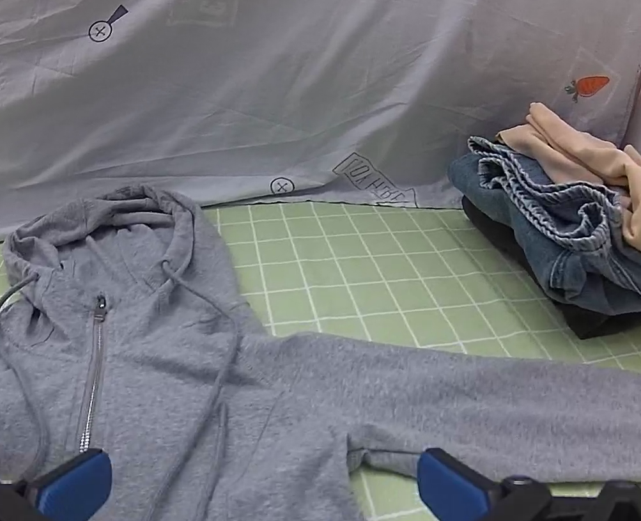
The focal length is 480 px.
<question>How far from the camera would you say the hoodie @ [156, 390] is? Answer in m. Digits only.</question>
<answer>0.32</answer>
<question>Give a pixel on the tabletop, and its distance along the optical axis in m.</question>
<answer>[386, 273], 0.47 metres</answer>
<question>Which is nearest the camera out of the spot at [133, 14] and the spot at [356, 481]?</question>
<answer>spot at [356, 481]</answer>
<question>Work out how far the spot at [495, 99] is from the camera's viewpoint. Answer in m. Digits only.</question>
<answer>0.55</answer>
